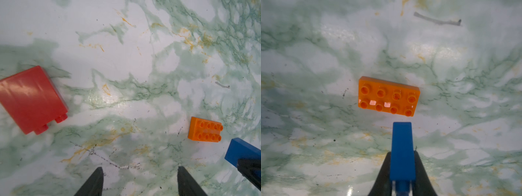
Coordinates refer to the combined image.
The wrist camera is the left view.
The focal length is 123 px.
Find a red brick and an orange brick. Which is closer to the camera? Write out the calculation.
Red brick: pixel (28, 99), depth ≈ 9.2 cm
Orange brick: pixel (204, 129), depth ≈ 18.9 cm
Comparison: 9.2 < 18.9
Answer: red brick
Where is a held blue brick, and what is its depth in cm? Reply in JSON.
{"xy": [242, 152], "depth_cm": 15.9}
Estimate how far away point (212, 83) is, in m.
0.21
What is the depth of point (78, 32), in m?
0.11
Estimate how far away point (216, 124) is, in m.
0.20
